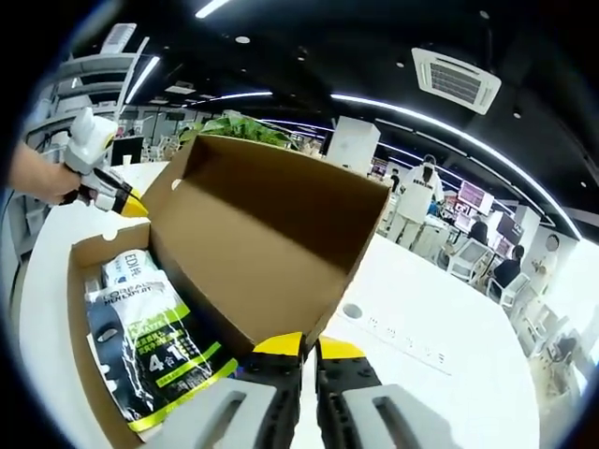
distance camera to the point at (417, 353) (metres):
0.275
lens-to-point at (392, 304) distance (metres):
0.401
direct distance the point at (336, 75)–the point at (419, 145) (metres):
3.664
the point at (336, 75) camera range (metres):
2.595
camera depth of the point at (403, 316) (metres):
0.369
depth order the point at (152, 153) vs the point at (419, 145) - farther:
point at (419, 145)
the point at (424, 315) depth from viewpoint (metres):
0.387
